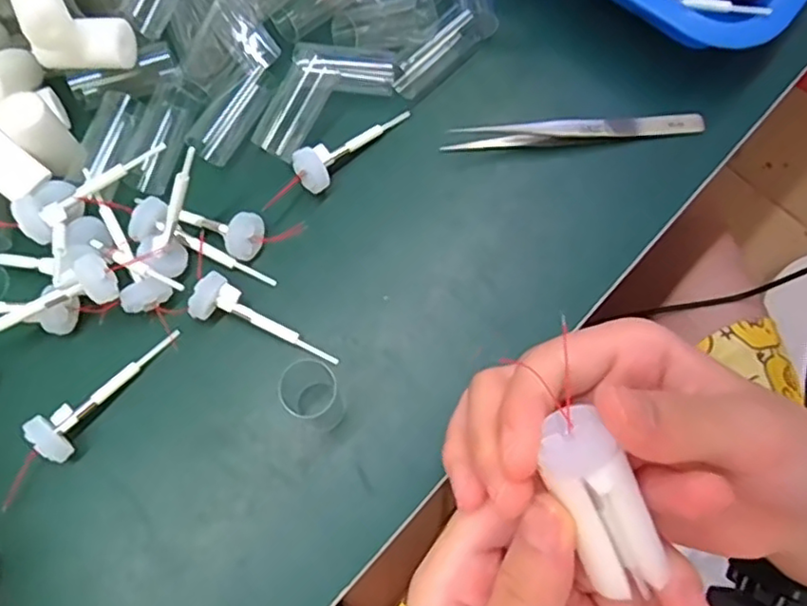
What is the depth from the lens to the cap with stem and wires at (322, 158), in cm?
29.5
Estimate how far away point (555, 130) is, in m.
0.300
